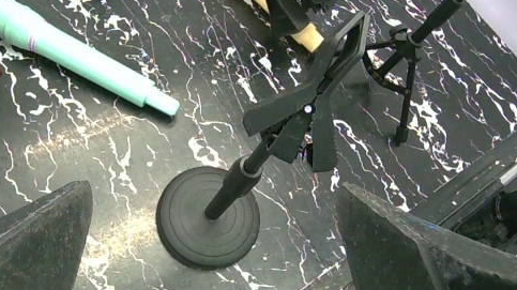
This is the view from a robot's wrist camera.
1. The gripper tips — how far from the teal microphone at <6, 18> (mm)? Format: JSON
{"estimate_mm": 399}
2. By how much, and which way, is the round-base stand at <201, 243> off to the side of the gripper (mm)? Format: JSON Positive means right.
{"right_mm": -16}
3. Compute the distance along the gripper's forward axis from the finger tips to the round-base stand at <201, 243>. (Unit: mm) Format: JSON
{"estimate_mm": 109}
